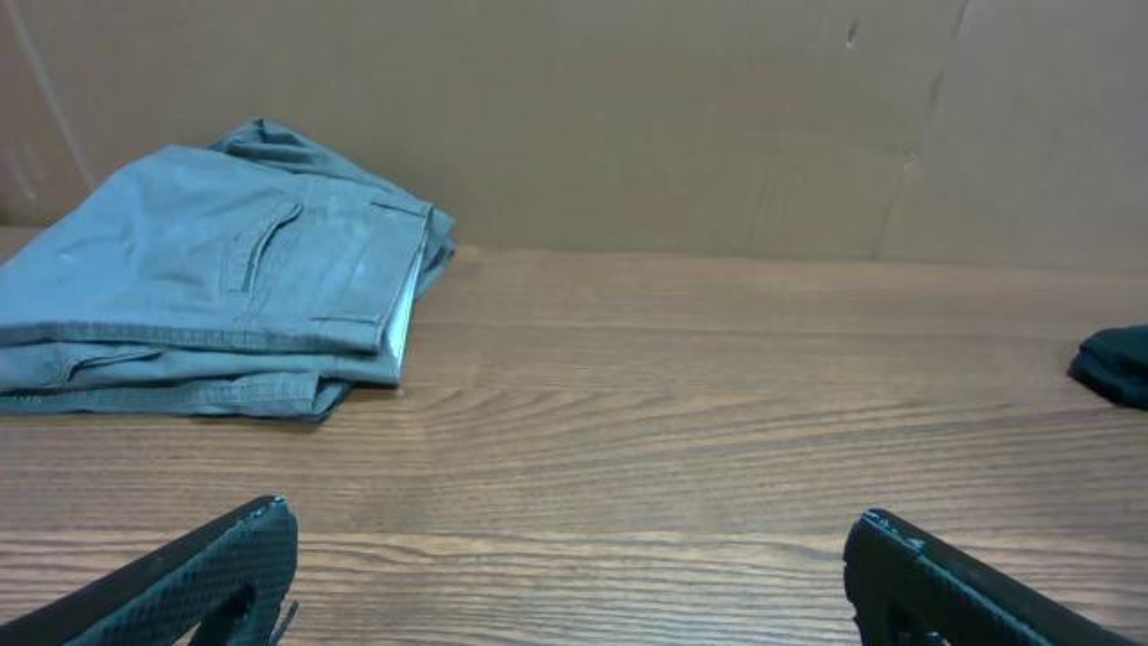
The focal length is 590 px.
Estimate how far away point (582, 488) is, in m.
0.326
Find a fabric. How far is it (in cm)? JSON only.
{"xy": [1109, 365], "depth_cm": 43.2}
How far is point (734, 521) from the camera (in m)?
0.312
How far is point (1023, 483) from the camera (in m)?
0.349
